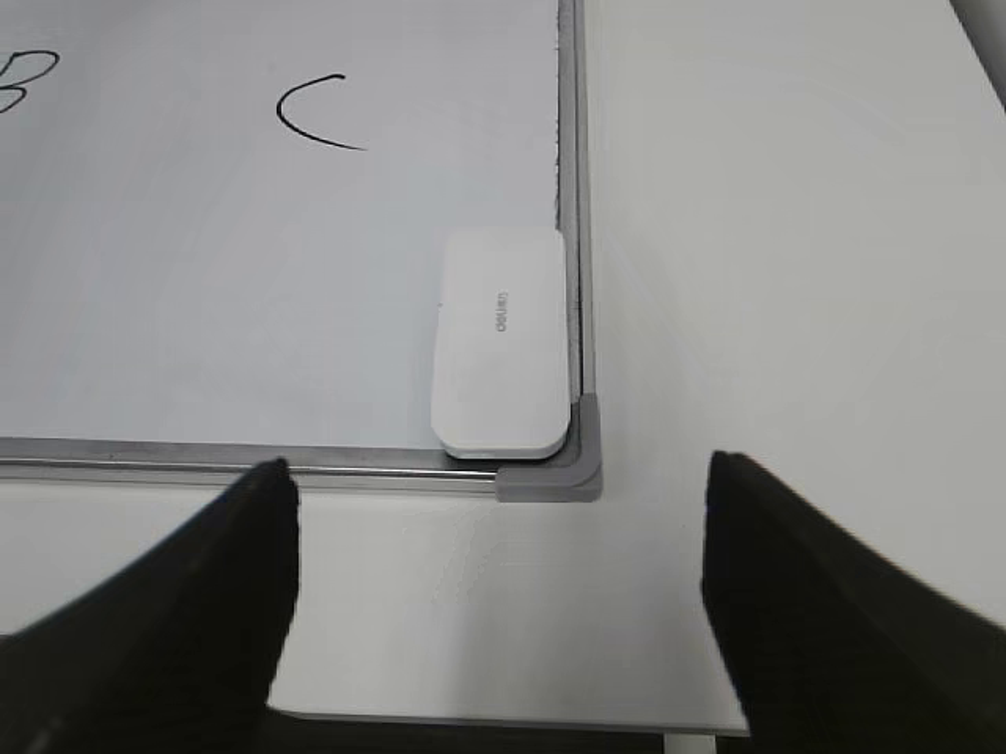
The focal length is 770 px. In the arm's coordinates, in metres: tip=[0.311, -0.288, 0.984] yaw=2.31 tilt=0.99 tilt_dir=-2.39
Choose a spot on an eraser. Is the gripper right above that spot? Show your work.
Eraser: pixel (500, 344)
Where the gripper would land: (501, 705)
Offset right in the picture ~ 0.001 m
Offset up in the picture ~ 0.154 m
Picture right, in the arm's axes = (cos(yaw), sin(yaw)) = (cos(2.31), sin(2.31)) = (-0.674, 0.739)
Picture up, in the arm's axes = (-sin(yaw), cos(yaw)) = (-0.739, -0.674)
Move = offset right * picture right + offset up * picture up = 0.001 * (-0.674, 0.739) + 0.154 * (-0.739, -0.674) = (-0.114, -0.103) m
Goal = tip + move = (0.311, -0.288) + (-0.114, -0.103) = (0.197, -0.391) m
Length of the move = sqrt((-0.114)**2 + (-0.103)**2) = 0.154 m
Lined up (within 0.02 m)? 0.154 >= 0.02, so no
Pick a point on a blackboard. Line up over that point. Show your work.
Blackboard: pixel (222, 314)
Where the gripper would land: (501, 705)
Offset right in the picture ~ -0.143 m
Offset up in the picture ~ 0.190 m
Picture right, in the arm's axes = (cos(yaw), sin(yaw)) = (cos(2.31), sin(2.31)) = (-0.674, 0.739)
Picture up, in the arm's axes = (-sin(yaw), cos(yaw)) = (-0.739, -0.674)
Move = offset right * picture right + offset up * picture up = -0.143 * (-0.674, 0.739) + 0.190 * (-0.739, -0.674) = (-0.044, -0.234) m
Goal = tip + move = (0.311, -0.288) + (-0.044, -0.234) = (0.267, -0.522) m
Length of the move = sqrt((-0.044)**2 + (-0.234)**2) = 0.238 m
Lined up before the move (within 0.02 m)? 0.238 >= 0.02, so no
